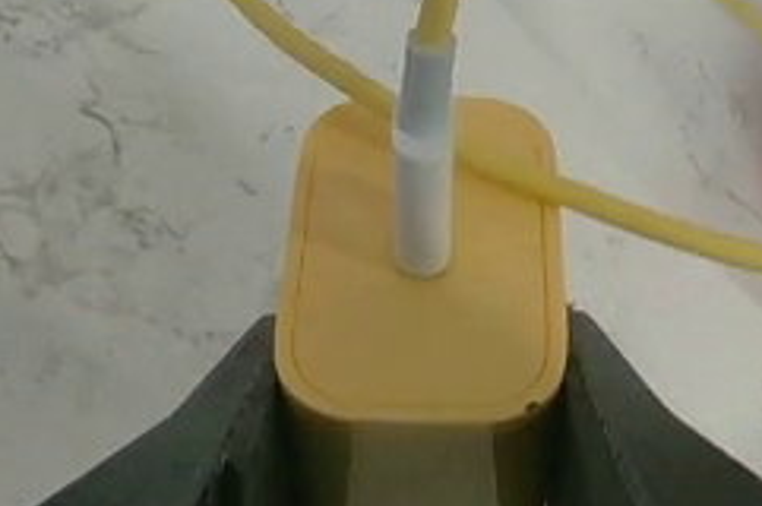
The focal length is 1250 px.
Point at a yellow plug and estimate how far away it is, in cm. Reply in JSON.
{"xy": [425, 384], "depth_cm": 11.7}
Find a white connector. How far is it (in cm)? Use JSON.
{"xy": [425, 115], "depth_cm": 11.2}
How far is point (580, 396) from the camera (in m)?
0.11
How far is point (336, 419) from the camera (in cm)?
11.6
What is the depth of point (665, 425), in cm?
10.4
